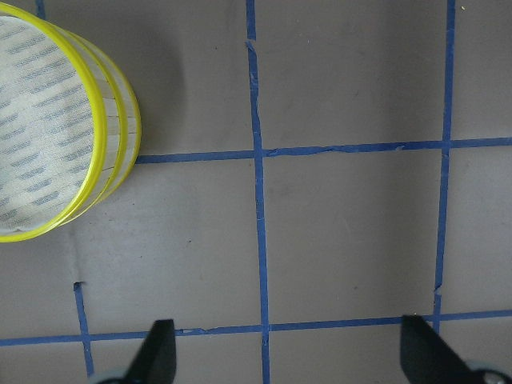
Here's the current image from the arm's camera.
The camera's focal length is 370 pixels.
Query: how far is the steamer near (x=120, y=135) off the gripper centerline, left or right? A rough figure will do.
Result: Left 15 centimeters
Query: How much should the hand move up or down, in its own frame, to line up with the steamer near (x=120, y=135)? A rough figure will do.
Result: Up 10 centimeters
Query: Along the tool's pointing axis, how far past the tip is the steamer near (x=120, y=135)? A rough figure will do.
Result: Approx. 22 centimeters
